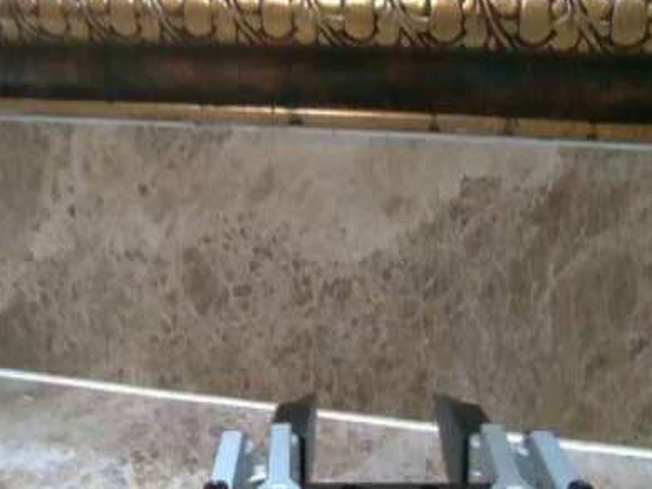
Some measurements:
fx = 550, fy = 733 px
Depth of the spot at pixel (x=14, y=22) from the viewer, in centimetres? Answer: About 28.8 cm from the camera.
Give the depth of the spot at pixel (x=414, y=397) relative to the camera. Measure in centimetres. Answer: 30.1 cm or so.
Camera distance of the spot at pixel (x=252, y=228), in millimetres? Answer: The depth is 299 mm.
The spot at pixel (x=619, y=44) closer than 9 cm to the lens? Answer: no
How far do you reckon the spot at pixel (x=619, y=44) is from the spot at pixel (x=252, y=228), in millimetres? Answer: The distance is about 190 mm.
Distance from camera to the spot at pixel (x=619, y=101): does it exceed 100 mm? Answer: yes
